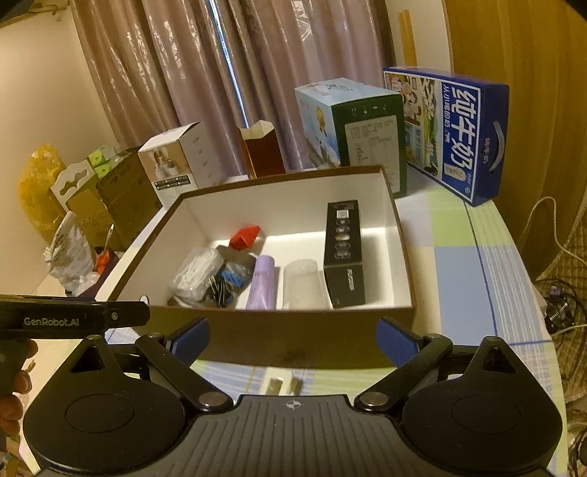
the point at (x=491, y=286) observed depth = 30.1 cm
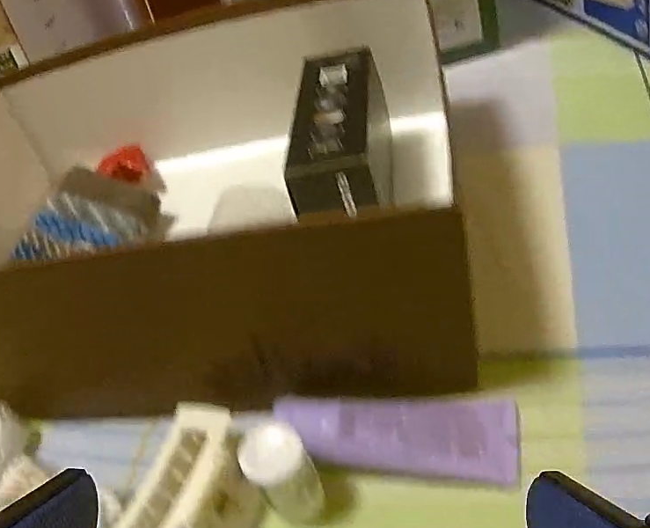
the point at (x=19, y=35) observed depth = 59.4 cm
